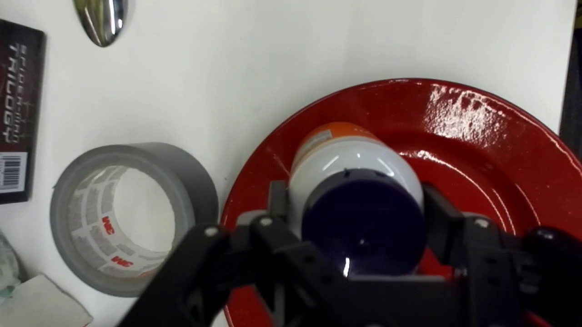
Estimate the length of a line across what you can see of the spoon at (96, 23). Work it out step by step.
True span ≈ 3.4 cm
Opposite edges: (81, 23), (123, 23)
Apparent span = 123 - 81 = 42 px
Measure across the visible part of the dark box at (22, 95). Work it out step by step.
True span ≈ 14.0 cm
Opposite edges: (22, 25), (22, 201)
Apparent span = 201 - 25 = 176 px
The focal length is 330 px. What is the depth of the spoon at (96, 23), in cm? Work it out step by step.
Distance = focal length * true span / apparent span = 330 * 3.4 / 42 = 26.7 cm
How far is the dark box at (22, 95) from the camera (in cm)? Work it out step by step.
Distance = focal length * true span / apparent span = 330 * 14.0 / 176 = 26.2 cm
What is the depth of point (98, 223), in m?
0.257
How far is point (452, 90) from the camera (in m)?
0.219
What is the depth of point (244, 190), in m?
0.245
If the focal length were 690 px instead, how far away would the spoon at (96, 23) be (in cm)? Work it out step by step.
Distance = focal length * true span / apparent span = 690 * 3.4 / 42 = 55.9 cm
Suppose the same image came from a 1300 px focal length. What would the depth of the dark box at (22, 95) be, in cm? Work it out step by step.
Distance = focal length * true span / apparent span = 1300 * 14.0 / 176 = 103.4 cm
